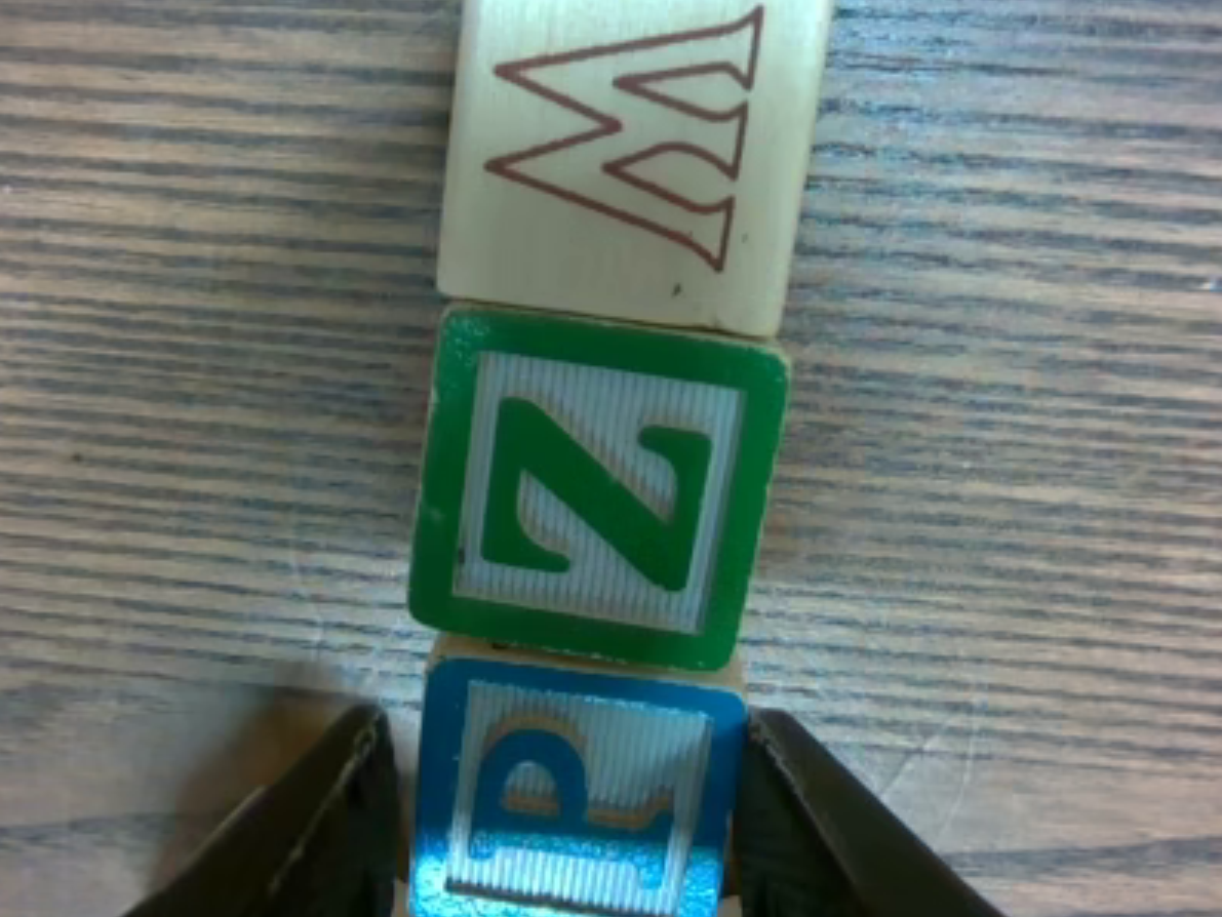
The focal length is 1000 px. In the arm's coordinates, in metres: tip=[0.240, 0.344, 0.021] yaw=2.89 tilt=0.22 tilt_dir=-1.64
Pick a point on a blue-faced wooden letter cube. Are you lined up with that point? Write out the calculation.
Blue-faced wooden letter cube: pixel (580, 758)
Going straight down, the gripper lands at: (558, 765)
Offset right in the picture ≈ 0.002 m
Offset up in the picture ≈ 0.001 m
Picture right, in the arm's axes = (cos(yaw), sin(yaw)) = (cos(2.89), sin(2.89)) = (-0.969, 0.249)
Picture up, in the arm's axes = (-sin(yaw), cos(yaw)) = (-0.249, -0.969)
Move = offset right * picture right + offset up * picture up = 0.002 * (-0.969, 0.249) + 0.001 * (-0.249, -0.969) = (-0.002, 0.000) m
Target = tip + move = (0.240, 0.344) + (-0.002, 0.000) = (0.238, 0.344) m
Length of the move = sqrt((-0.002)^2 + 0.000^2) = 0.002 m
Lined up (within 0.02 m)? 0.002 < 0.02, so yes
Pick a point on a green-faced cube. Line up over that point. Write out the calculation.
Green-faced cube: pixel (607, 423)
Going straight down, the gripper lands at: (558, 765)
Offset right in the picture ≈ 0.004 m
Offset up in the picture ≈ 0.034 m
Picture right, in the arm's axes = (cos(yaw), sin(yaw)) = (cos(2.89), sin(2.89)) = (-0.969, 0.249)
Picture up, in the arm's axes = (-sin(yaw), cos(yaw)) = (-0.249, -0.969)
Move = offset right * picture right + offset up * picture up = 0.004 * (-0.969, 0.249) + 0.034 * (-0.249, -0.969) = (-0.012, -0.032) m
Target = tip + move = (0.240, 0.344) + (-0.012, -0.032) = (0.228, 0.312) m
Length of the move = sqrt((-0.012)^2 + (-0.032)^2) = 0.034 m
Lined up already (within 0.02 m)? 0.034 >= 0.02, so no
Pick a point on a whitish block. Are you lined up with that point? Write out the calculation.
Whitish block: pixel (641, 38)
Going straight down, the gripper lands at: (558, 765)
Offset right in the picture ≈ 0.006 m
Offset up in the picture ≈ 0.066 m
Picture right, in the arm's axes = (cos(yaw), sin(yaw)) = (cos(2.89), sin(2.89)) = (-0.969, 0.249)
Picture up, in the arm's axes = (-sin(yaw), cos(yaw)) = (-0.249, -0.969)
Move = offset right * picture right + offset up * picture up = 0.006 * (-0.969, 0.249) + 0.066 * (-0.249, -0.969) = (-0.022, -0.062) m
Target = tip + move = (0.240, 0.344) + (-0.022, -0.062) = (0.218, 0.282) m
Length of the move = sqrt((-0.022)^2 + (-0.062)^2) = 0.066 m
Lined up (within 0.02 m)? 0.066 >= 0.02, so no
